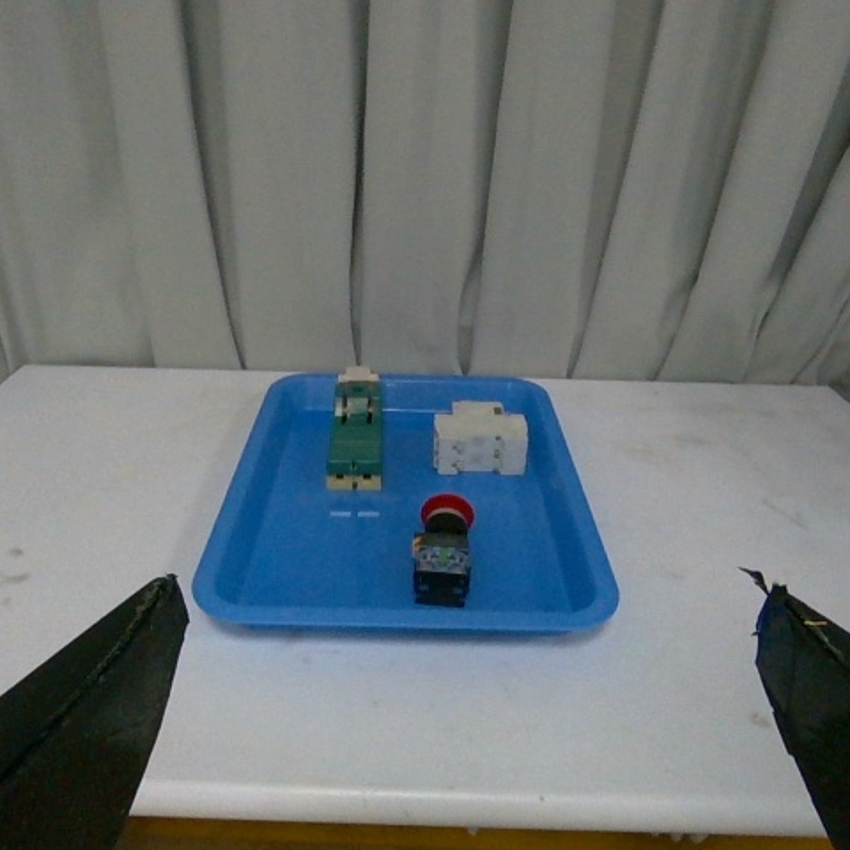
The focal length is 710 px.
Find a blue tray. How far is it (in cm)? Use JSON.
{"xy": [300, 553], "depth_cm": 50.6}
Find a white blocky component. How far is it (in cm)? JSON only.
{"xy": [477, 438], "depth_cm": 57.7}
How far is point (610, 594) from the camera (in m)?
0.431
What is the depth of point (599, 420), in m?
0.682
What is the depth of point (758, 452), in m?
0.636
